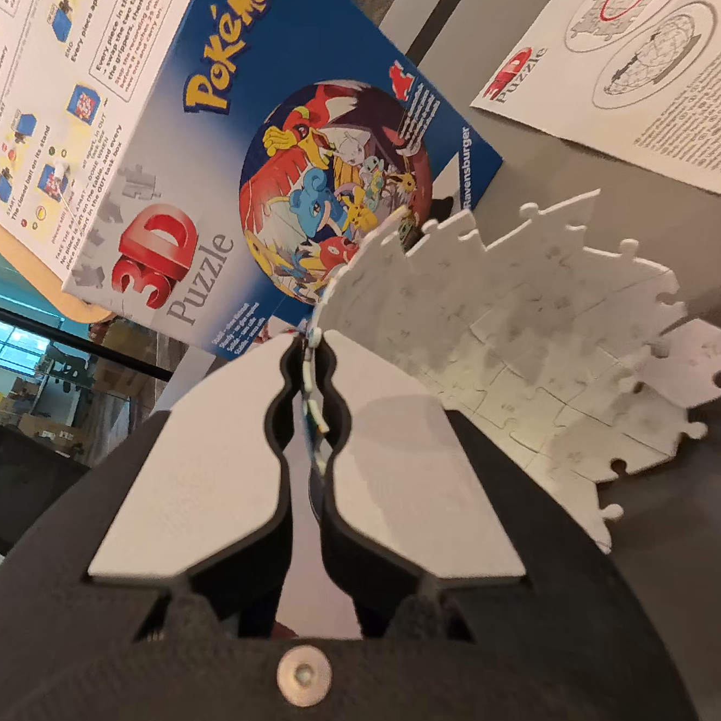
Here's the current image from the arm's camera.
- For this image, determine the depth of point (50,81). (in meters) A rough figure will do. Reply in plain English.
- The range from the camera to point (50,81) is 0.31 m.
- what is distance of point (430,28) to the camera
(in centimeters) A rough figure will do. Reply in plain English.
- The camera is separated from point (430,28) by 45 cm.
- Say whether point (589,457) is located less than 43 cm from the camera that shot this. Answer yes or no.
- yes
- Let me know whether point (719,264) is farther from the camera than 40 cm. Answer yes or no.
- no
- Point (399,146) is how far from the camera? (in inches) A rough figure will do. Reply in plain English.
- The z-distance from the camera to point (399,146) is 10 in.
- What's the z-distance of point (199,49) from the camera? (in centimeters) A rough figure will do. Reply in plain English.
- From where the picture was taken, point (199,49) is about 19 cm away.
